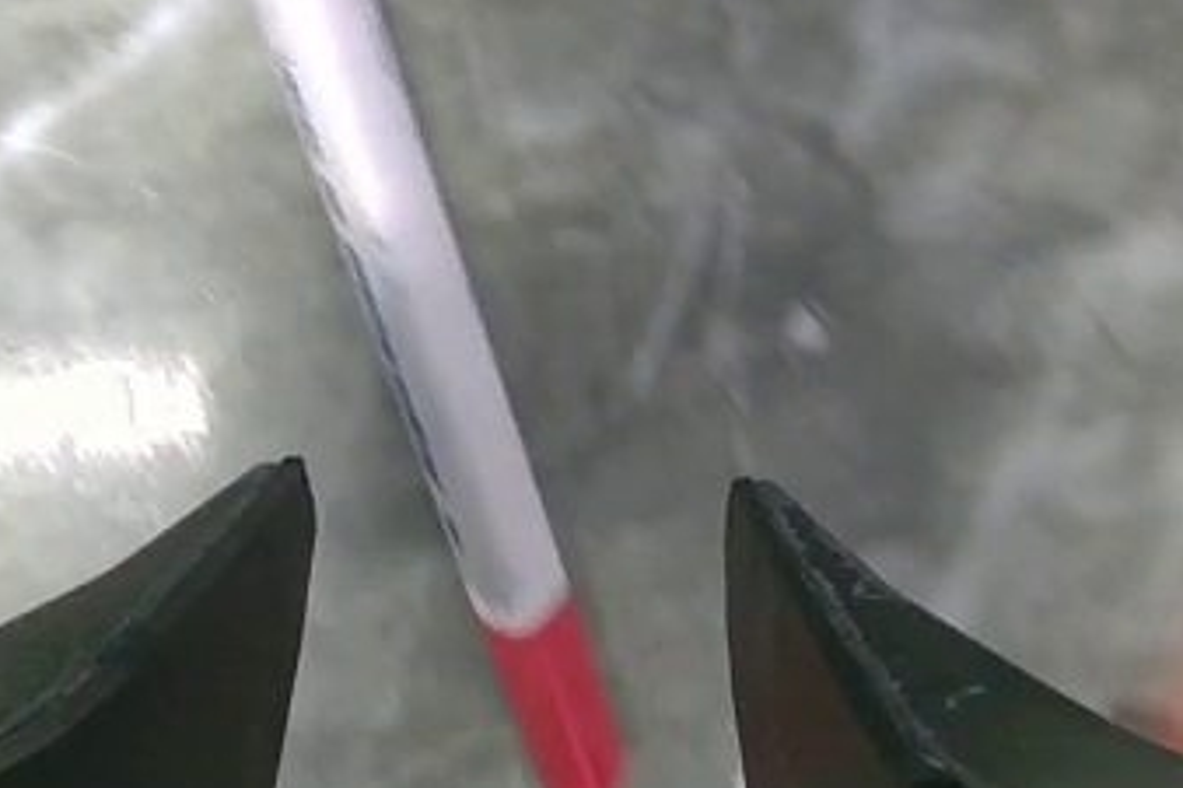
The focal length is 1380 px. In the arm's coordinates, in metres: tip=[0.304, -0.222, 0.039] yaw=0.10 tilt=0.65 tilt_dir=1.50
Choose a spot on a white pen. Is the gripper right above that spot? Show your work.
White pen: at (397, 281)
Going straight down, the gripper lands at: (505, 443)
Offset right in the image ≈ -0.013 m
Offset up in the image ≈ 0.020 m
Image right, in the arm's axes = (cos(yaw), sin(yaw)) = (cos(0.10), sin(0.10)) = (0.995, 0.100)
Image up, in the arm's axes = (-sin(yaw), cos(yaw)) = (-0.100, 0.995)
Move = offset right * image right + offset up * image up = -0.013 * (0.995, 0.100) + 0.020 * (-0.100, 0.995) = (-0.015, 0.019) m
Target = tip + move = (0.304, -0.222) + (-0.015, 0.019) = (0.289, -0.203) m
Length of the move = sqrt((-0.015)^2 + 0.019^2) = 0.024 m
Lined up (within 0.02 m)? 0.024 >= 0.02, so no
